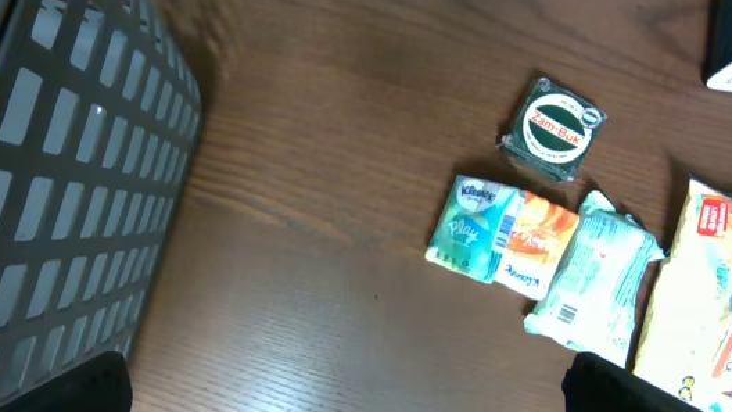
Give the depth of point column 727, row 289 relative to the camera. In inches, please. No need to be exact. About 14 inches
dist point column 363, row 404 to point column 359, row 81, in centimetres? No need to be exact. About 27 centimetres
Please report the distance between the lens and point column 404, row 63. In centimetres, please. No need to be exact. About 39 centimetres
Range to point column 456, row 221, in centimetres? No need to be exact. About 35 centimetres
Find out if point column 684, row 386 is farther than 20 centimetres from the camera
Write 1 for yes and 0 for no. 1
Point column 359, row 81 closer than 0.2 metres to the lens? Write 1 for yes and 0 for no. 0
